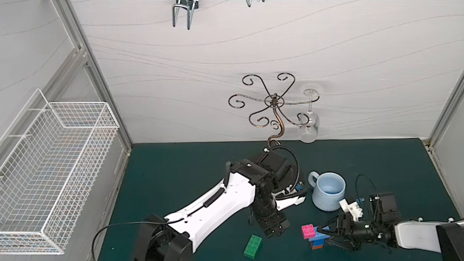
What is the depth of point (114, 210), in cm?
104.4
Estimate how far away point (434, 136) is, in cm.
123.1
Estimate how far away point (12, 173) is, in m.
0.665
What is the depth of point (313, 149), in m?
1.042
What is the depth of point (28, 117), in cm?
73.4
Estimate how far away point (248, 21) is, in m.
0.904
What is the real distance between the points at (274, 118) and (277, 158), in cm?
25.7
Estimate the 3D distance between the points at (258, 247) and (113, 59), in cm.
73.6
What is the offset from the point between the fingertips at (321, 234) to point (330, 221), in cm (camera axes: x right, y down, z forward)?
1.8, -4.6, -4.5
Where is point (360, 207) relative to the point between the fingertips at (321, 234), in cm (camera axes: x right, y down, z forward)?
11.1, -7.9, -0.2
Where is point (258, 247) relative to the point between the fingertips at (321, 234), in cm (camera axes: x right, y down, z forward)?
-18.5, 4.1, 1.8
